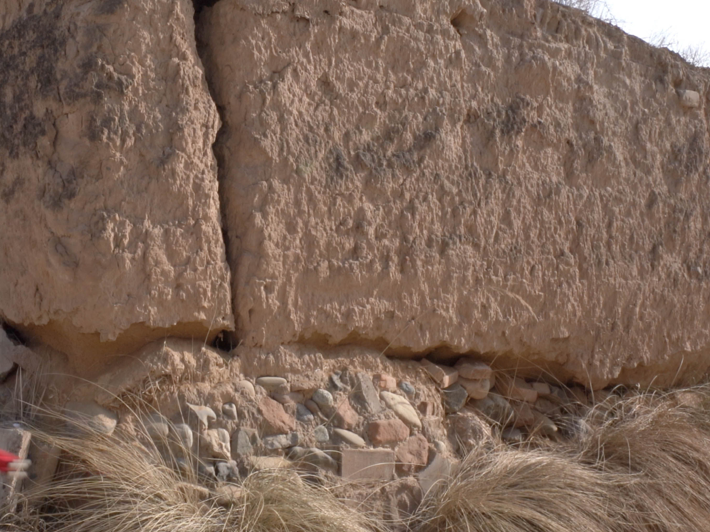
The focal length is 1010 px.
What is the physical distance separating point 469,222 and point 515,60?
2.79 feet

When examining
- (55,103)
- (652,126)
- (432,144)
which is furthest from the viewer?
(652,126)

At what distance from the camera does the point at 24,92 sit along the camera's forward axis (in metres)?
3.78

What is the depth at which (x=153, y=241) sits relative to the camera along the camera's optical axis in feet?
11.7

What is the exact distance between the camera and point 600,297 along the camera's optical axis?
5.08 m

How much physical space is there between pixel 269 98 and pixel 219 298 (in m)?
0.81

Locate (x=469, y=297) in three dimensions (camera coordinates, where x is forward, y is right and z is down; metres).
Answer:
(4.54, 0.48, 0.13)

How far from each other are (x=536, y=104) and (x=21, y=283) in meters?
2.54

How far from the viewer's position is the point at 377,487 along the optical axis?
398cm

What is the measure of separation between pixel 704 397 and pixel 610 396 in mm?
699

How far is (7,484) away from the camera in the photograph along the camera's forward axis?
3.34 meters

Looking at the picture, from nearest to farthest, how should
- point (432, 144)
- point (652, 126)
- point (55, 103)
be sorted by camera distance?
point (55, 103)
point (432, 144)
point (652, 126)

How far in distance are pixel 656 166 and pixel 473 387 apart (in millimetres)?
1647

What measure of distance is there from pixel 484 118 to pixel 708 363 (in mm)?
2144

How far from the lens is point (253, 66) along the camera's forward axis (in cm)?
389

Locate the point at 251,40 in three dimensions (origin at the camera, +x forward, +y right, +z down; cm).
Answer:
(389, -41, -89)

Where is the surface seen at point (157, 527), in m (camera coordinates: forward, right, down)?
(3.11, -0.62, 0.81)

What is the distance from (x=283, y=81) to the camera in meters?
3.95

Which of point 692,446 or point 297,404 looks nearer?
point 297,404

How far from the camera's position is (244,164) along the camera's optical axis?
12.6 feet

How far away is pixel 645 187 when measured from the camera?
534 centimetres

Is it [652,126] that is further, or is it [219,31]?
[652,126]

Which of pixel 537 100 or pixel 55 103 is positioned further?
pixel 537 100
